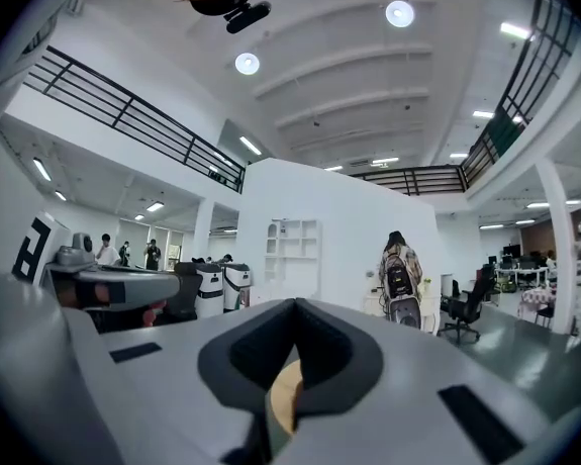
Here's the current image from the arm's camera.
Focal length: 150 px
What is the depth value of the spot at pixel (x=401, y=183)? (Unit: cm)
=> 341.0 centimeters
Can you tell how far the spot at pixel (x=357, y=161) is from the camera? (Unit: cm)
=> 645.0 centimeters
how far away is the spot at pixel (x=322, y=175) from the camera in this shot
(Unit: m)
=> 2.752 meters
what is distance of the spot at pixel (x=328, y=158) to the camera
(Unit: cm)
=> 676.4 centimeters
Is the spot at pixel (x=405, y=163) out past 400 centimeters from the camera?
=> yes
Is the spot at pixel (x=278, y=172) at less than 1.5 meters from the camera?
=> no
